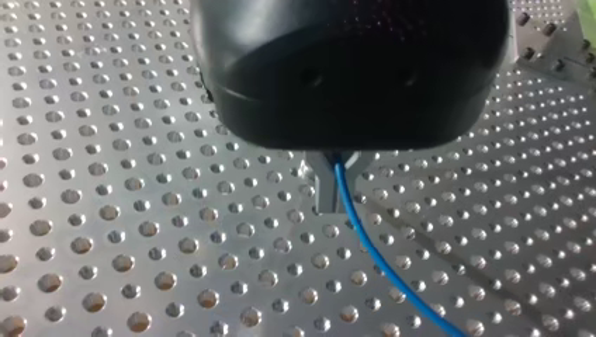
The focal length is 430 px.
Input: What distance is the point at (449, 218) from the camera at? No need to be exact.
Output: About 25 cm from the camera.
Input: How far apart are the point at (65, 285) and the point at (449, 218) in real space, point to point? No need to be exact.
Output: Around 20 cm, point to point.
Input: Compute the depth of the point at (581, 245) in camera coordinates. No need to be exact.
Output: Roughly 26 cm from the viewpoint.
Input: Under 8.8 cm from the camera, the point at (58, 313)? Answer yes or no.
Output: No
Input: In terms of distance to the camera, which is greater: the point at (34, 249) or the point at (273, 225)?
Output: Looks like the point at (273, 225).
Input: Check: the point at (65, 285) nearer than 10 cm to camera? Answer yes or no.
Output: No
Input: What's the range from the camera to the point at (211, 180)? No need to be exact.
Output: About 23 cm from the camera.
